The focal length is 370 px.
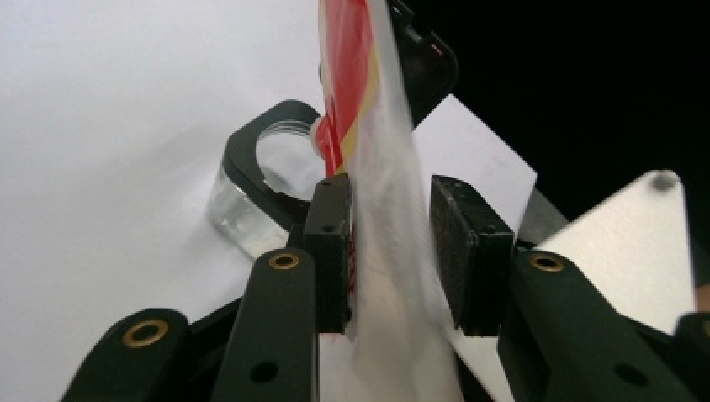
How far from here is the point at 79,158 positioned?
23.7 cm

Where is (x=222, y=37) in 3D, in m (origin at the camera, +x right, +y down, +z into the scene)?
(-0.123, -0.152, 0.338)

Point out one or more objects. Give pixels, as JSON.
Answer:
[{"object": "bag", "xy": [381, 207]}]

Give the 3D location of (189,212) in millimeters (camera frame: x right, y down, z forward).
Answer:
(-116, 8, 255)

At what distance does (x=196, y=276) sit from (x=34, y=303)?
0.081 meters

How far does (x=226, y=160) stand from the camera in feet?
0.649

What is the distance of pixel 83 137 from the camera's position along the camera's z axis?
0.244m

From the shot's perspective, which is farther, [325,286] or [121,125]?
[121,125]

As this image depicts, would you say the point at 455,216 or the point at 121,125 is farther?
the point at 121,125

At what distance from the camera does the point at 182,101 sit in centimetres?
29.0

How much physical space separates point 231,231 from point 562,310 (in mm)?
218

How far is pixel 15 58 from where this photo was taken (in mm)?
246

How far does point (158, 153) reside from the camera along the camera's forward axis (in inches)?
10.35

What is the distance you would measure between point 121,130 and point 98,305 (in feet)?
0.402

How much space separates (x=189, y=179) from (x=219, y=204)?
0.048 metres

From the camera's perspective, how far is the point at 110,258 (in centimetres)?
22.1

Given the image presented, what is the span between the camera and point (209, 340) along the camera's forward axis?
67 mm

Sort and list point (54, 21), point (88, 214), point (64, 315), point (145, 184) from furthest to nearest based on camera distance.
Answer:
point (54, 21) > point (145, 184) > point (88, 214) > point (64, 315)
